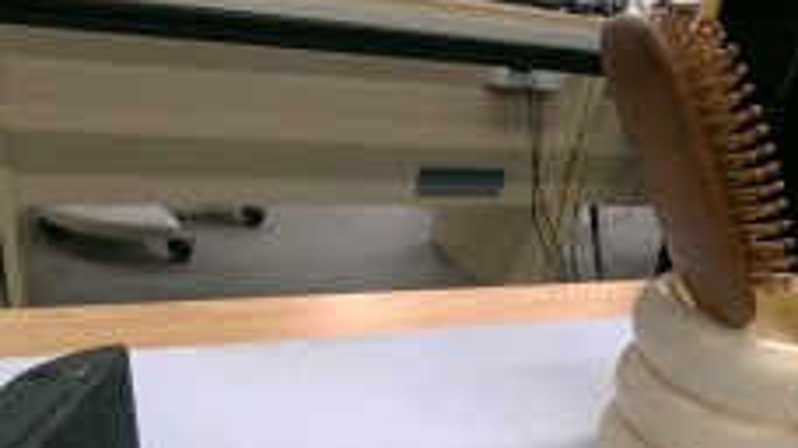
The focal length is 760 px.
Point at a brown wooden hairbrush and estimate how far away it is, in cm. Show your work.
Position in the image: (698, 138)
Edges: (654, 14), (755, 294)
Size in pixels = sqrt((755 - 654)^2 + (294 - 14)^2) = 298 px
Actual size: about 11.2 cm
Distance from the camera = focal length * actual size / size in pixels = 760 * 11.2 / 298 = 28.6 cm
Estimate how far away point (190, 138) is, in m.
1.402
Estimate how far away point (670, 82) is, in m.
0.255
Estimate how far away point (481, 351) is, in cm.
46.7
